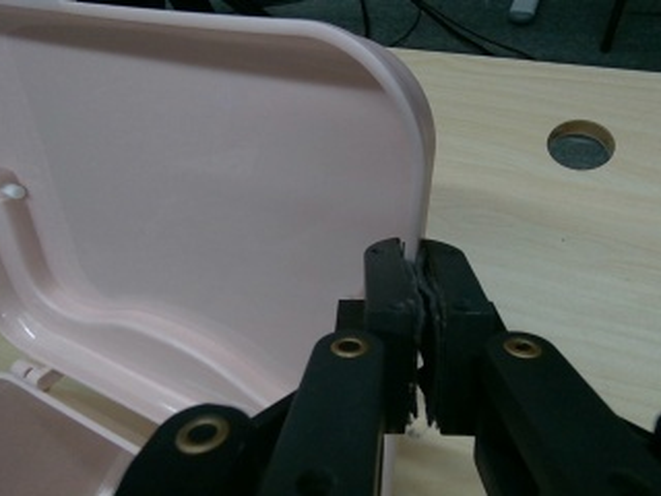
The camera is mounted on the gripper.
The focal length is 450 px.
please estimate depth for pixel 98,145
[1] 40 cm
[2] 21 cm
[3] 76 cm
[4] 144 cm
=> 2
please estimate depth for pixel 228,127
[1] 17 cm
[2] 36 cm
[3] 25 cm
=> 1
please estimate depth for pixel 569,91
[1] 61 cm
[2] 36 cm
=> 2
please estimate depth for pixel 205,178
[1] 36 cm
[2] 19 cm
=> 2
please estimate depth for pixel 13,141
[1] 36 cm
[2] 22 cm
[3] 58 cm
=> 2
